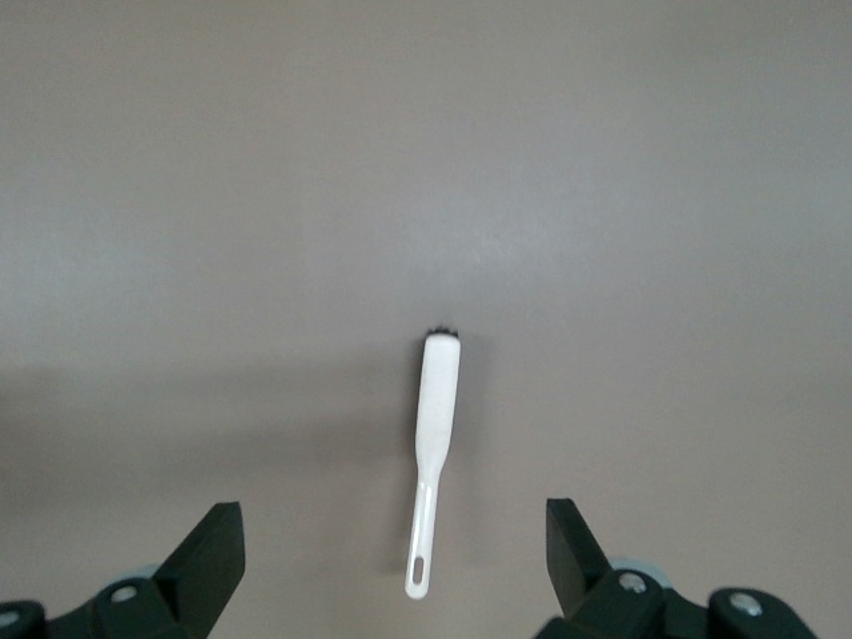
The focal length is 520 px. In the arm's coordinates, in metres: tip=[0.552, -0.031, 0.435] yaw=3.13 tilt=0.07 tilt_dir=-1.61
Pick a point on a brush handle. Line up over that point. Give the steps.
Brush handle: at (427, 491)
Going straight down, the gripper lands at: (416, 354)
Offset right in the image ≈ 0.012 m
Offset up in the image ≈ -0.143 m
Image right, in the arm's axes = (cos(yaw), sin(yaw)) = (cos(3.13), sin(3.13)) = (-1.000, 0.012)
Image up, in the arm's axes = (-sin(yaw), cos(yaw)) = (-0.012, -1.000)
Move = offset right · image right + offset up · image up = 0.012 · (-1.000, 0.012) + (-0.143) · (-0.012, -1.000) = (-0.010, 0.143) m
New position = tip + move = (0.552, -0.031) + (-0.010, 0.143) = (0.542, 0.112) m
Distance to move = √((-0.010)² + 0.143²) = 0.143 m
Lined up already (within 0.02 m)? 0.143 ≥ 0.02, so no
